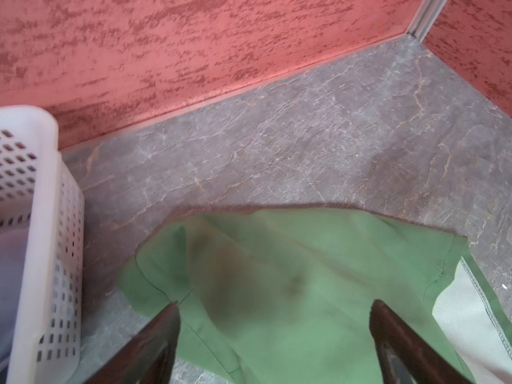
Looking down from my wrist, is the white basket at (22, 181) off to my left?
Yes
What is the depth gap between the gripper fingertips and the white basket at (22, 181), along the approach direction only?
165 millimetres more.
